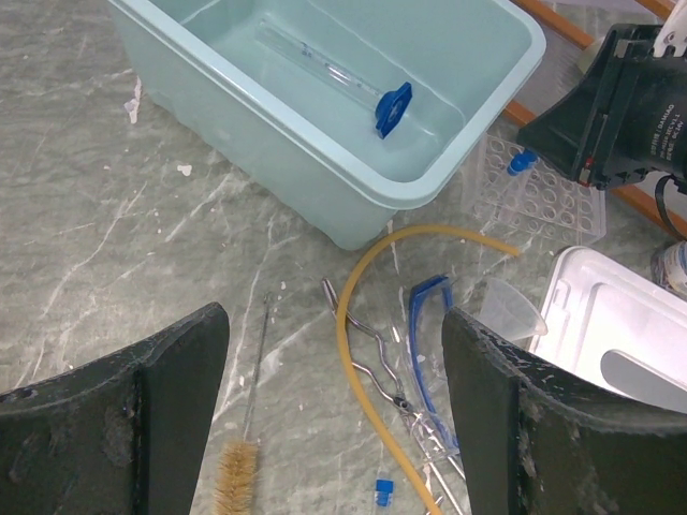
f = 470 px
Between the claim that the amber rubber tubing at (x=419, y=230) is further left than the brush at (x=242, y=450) and the claim that the brush at (x=242, y=450) is further left than the amber rubber tubing at (x=419, y=230), which is correct, the first claim or the second claim? Answer: the second claim
If you're looking at the brush at (x=242, y=450) in the image and want to look at the amber rubber tubing at (x=419, y=230) next, which way do you shift your gaze, left or right? Answer: right
If the gripper visits the blue cap at (x=396, y=99) and then comes home, is the outward part of the trip rightward as seen from the wrist camera? Answer: yes
With pixel rows counted downward from the top edge, which has the larger row number, the blue cap at (x=396, y=99) or the amber rubber tubing at (x=419, y=230)? Answer: the amber rubber tubing
